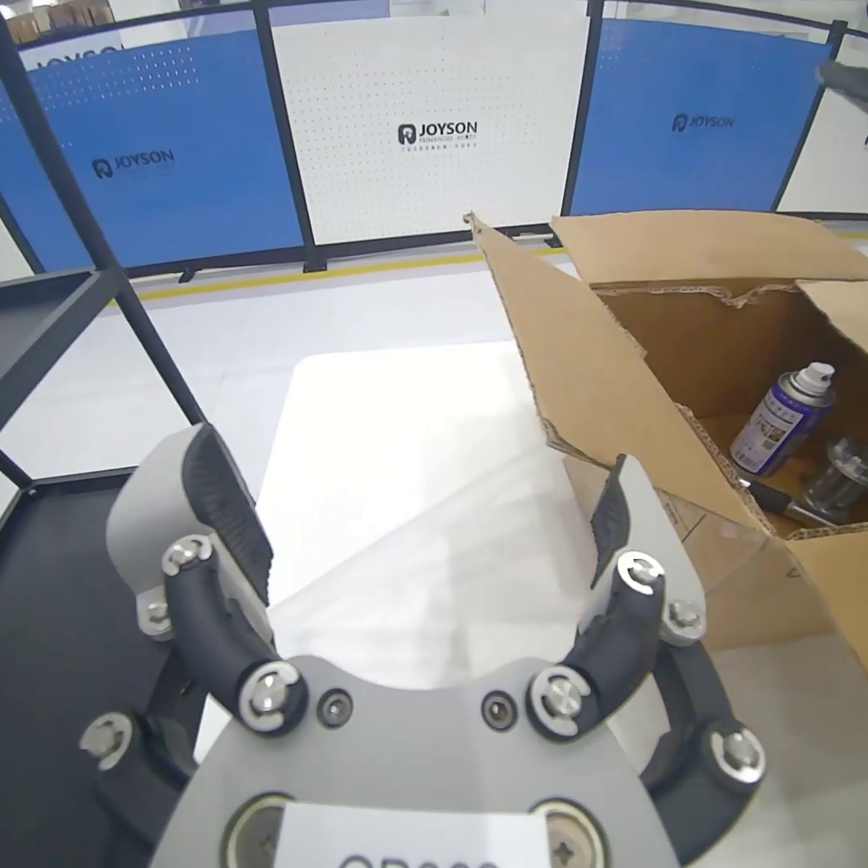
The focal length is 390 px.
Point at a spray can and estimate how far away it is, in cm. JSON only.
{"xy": [797, 402], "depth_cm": 29.9}
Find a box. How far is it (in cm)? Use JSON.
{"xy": [666, 351], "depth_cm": 36.3}
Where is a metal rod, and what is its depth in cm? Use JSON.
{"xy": [5, 465], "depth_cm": 61.1}
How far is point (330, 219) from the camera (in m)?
2.05
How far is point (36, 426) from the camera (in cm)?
134.0
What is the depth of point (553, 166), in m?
2.01
